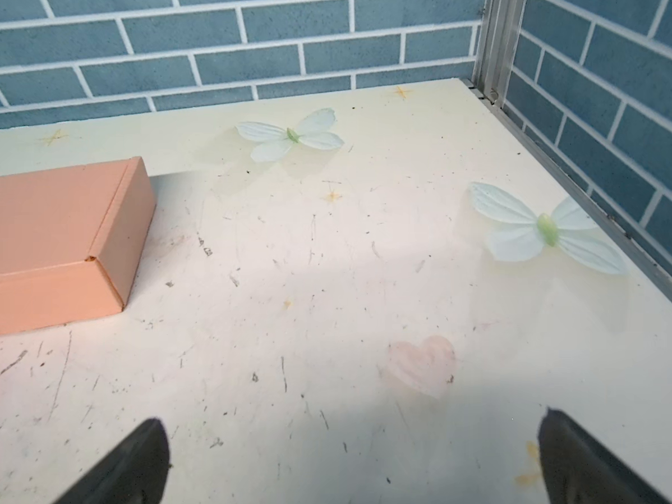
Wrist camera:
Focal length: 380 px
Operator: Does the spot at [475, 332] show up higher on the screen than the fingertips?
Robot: Yes.
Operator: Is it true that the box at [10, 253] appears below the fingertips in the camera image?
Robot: No.
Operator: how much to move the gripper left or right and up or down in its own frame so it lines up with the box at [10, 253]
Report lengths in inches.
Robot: Go 7.5 in left and 1.1 in down.
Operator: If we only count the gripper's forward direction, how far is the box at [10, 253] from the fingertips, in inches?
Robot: About 4.9 in.
